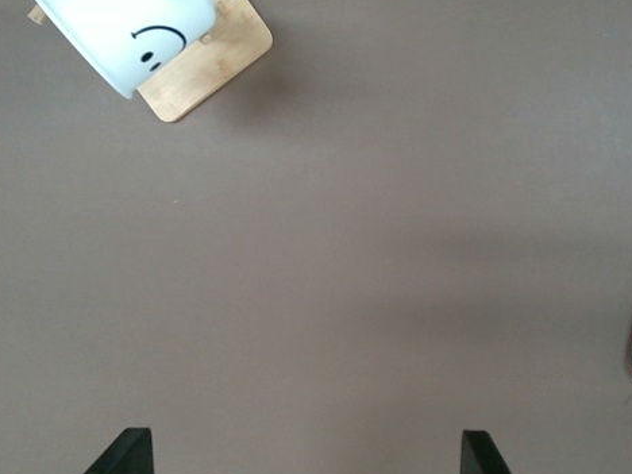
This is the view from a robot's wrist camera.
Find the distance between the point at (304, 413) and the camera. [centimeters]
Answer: I'd estimate 66.9 centimeters.
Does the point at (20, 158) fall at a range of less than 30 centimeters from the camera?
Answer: no
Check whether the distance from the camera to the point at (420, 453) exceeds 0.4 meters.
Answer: yes
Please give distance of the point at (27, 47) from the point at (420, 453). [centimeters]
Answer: I'd say 68.7 centimeters.
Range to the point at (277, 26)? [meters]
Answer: Roughly 0.606 meters.
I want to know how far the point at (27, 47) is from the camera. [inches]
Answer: 24.5 inches, roughly.
